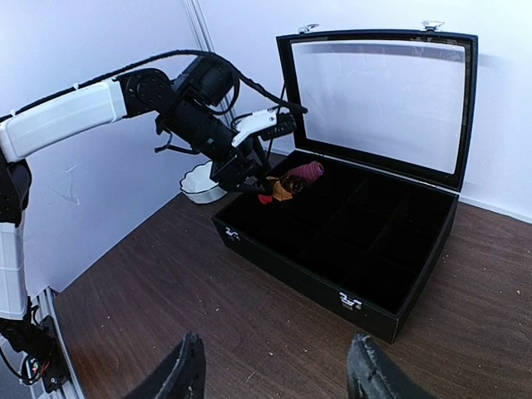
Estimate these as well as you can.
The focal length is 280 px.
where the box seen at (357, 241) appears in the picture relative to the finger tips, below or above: above
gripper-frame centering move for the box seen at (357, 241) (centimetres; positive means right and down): [+13, +14]
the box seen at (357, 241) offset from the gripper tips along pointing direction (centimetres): 29
